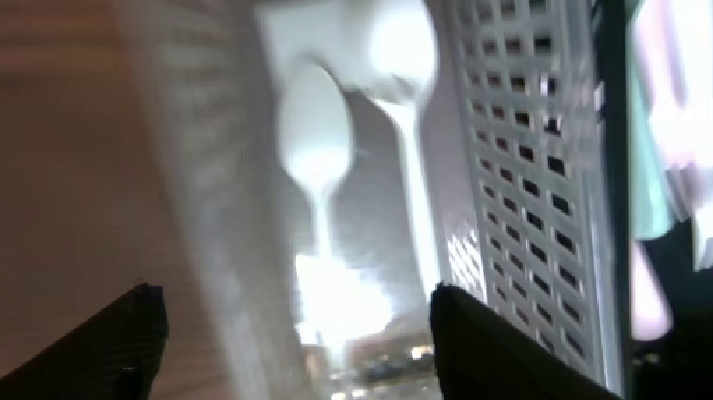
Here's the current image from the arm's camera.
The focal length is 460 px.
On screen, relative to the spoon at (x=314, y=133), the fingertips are lower.
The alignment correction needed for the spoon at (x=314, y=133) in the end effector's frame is 1.2 centimetres to the right and 2.2 centimetres down.
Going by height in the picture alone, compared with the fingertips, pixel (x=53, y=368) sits lower.
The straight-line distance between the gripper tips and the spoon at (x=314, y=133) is 14.4 centimetres.
